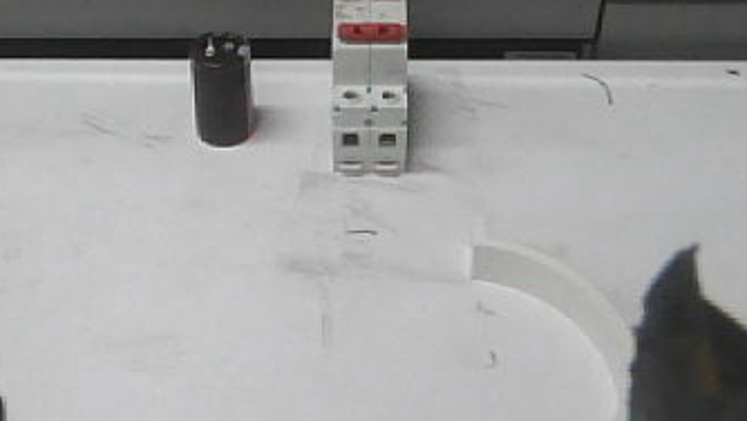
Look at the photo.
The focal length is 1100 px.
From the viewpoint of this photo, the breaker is 508 mm away.
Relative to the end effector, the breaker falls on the right.
